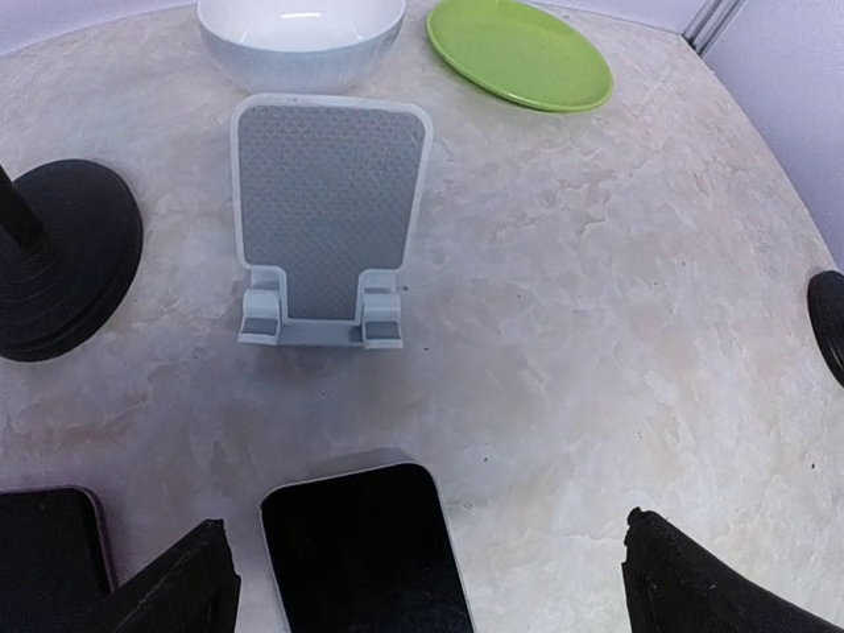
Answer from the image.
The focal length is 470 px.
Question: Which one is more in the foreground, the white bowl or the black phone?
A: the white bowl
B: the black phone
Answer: B

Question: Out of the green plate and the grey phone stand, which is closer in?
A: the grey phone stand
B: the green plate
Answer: A

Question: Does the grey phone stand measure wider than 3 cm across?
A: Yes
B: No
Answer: A

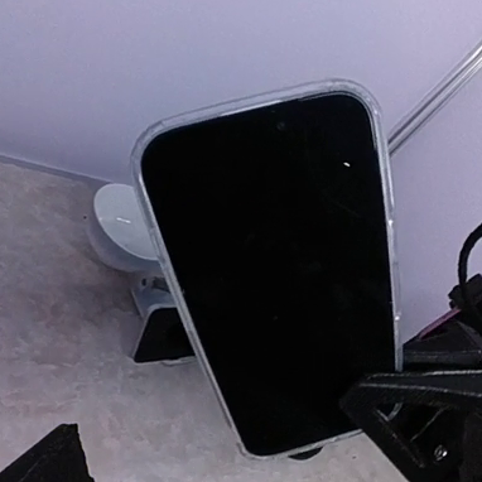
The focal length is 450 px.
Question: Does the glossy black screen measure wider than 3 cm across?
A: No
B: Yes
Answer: B

